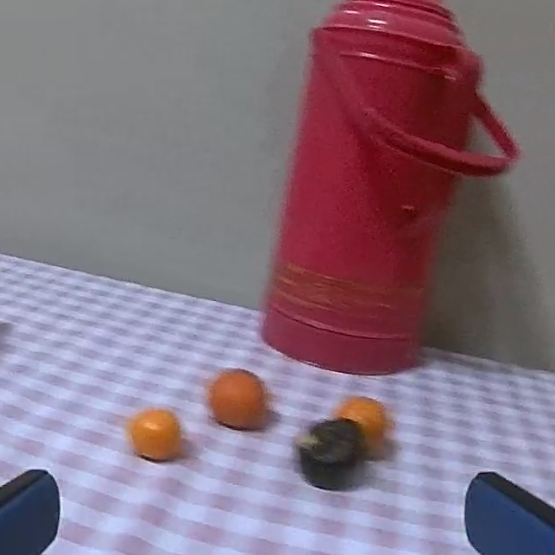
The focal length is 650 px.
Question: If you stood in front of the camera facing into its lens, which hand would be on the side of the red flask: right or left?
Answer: left

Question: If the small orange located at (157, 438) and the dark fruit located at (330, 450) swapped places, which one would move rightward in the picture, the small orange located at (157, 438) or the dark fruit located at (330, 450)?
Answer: the small orange

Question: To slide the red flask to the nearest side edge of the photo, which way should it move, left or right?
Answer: right

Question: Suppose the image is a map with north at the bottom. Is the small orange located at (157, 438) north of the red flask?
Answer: yes

